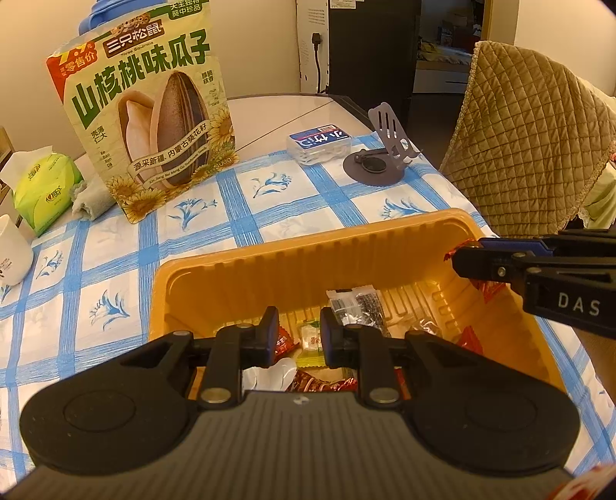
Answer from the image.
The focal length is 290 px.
I'd like the real length of the small blue-labelled box, please. Reply in plain English. Answer: Probably 95 mm.
What depth does the camera see the orange plastic tray at? Reply in plain English. Answer: Roughly 224 mm.
Let me know the depth of the yellow-green candy. Reply in plain English. Answer: About 219 mm.
Tell me which of the phone stand and the quilted chair is more distant from the lens. Reply in plain English. Answer: The more distant is the quilted chair.
i need the depth for the large sunflower-seed bag
Reply in plain English. Answer: That's 273 mm.
If I drew a straight line from the small blue-labelled box at (319, 142) to the yellow-green candy at (310, 344), how long would it be? Reply in plain English. Answer: It's about 279 mm.
